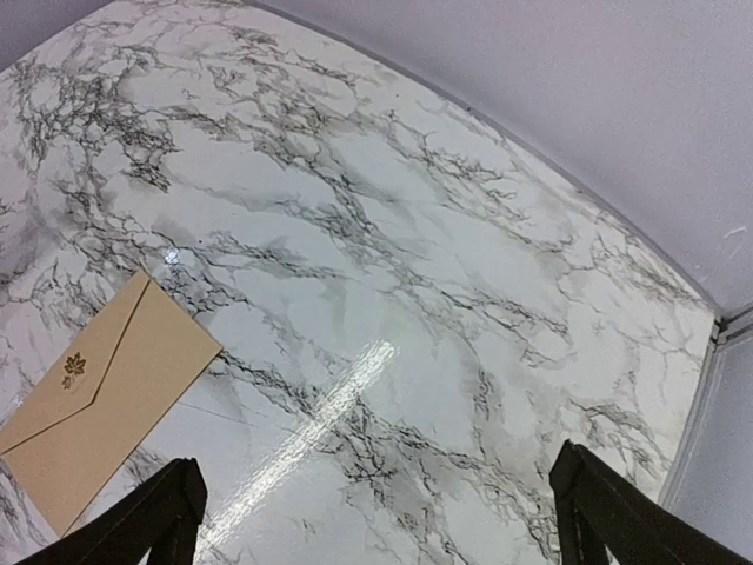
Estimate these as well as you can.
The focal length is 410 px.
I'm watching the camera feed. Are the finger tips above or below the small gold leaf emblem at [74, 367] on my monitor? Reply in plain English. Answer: In the 2D image, the finger tips are below the small gold leaf emblem at [74, 367].
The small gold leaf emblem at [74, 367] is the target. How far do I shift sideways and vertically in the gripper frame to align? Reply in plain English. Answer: Aligning the claw with the small gold leaf emblem at [74, 367] in the gripper's frame takes 0.25m left and 0.10m down.
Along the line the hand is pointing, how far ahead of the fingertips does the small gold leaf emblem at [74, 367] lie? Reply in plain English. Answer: The along-axis distance from the fingertips to the small gold leaf emblem at [74, 367] works out to 0.16m.
